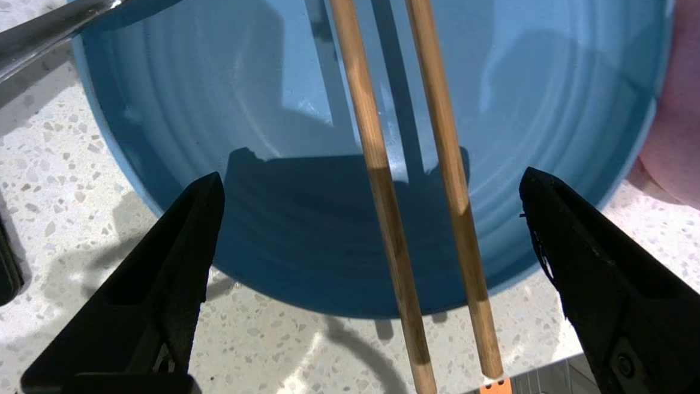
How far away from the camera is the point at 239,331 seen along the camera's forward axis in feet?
0.544

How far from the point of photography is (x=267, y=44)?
0.486 feet

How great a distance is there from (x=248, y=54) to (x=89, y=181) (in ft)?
0.264

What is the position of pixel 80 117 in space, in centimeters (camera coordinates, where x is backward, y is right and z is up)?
(-14.8, -10.5, 3.1)

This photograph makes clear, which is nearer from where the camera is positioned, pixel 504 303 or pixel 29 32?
pixel 29 32

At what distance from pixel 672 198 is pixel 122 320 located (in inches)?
9.20

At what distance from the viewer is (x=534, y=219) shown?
0.112 metres

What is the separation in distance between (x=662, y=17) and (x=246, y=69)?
15.3cm

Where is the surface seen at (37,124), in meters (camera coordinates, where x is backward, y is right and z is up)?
(-0.145, -0.120, 0.028)

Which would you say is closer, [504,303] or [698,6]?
[698,6]

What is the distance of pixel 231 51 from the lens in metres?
0.146

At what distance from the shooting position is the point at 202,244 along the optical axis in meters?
0.099

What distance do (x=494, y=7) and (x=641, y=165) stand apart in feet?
0.337

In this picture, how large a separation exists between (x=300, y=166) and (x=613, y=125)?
122 millimetres

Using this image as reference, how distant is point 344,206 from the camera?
0.515 ft

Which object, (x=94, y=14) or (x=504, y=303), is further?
(x=504, y=303)

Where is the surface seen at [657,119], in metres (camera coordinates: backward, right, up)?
(-0.154, 0.120, 0.030)

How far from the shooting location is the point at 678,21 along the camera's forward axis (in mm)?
139

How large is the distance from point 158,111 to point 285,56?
0.051m

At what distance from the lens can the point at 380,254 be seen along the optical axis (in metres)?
0.156

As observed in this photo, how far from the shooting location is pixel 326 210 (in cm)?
15.6
